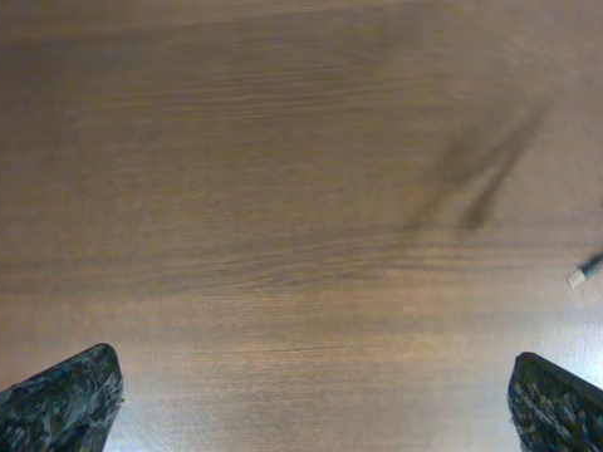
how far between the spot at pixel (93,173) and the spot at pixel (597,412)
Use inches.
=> around 17.9 inches
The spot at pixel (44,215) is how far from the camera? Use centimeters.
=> around 43.0 centimeters
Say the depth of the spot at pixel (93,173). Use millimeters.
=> around 428 millimeters
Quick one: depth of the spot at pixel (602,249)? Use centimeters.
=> around 36.7 centimeters
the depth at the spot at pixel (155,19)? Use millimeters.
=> around 432 millimeters
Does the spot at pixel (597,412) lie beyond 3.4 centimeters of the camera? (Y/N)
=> Y
